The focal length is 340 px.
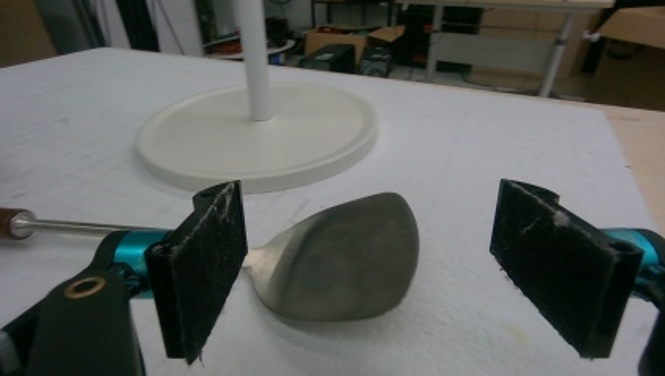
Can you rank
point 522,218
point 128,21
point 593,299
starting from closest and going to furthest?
point 593,299, point 522,218, point 128,21

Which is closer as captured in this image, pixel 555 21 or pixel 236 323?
pixel 236 323

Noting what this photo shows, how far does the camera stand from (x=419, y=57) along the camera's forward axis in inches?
107.78

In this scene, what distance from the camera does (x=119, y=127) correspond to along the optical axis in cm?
32.8

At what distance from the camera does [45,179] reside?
25.1 cm

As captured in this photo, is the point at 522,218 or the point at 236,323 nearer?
the point at 522,218

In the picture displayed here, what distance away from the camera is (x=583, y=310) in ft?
0.222

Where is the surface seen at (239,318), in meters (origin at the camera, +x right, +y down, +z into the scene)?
(-0.041, 0.058, 0.152)

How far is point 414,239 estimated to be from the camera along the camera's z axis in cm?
18.2

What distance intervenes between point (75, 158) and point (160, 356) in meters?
0.218

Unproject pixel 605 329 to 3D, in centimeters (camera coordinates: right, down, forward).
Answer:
(5.2, 2.7, 6.5)

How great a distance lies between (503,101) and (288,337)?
0.337 meters

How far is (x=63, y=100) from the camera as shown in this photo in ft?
1.303

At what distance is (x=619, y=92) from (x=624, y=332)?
2185mm

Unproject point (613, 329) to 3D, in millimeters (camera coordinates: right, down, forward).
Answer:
(53, 27, 65)

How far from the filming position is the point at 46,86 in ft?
1.460

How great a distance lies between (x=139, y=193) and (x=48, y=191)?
67 mm

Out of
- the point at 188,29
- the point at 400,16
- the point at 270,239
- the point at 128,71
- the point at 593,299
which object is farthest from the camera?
the point at 400,16

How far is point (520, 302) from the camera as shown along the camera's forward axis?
0.511 ft

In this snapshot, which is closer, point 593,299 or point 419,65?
point 593,299

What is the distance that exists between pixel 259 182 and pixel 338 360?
0.417 feet

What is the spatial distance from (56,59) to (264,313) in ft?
2.124

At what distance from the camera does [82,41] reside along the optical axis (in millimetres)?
1889
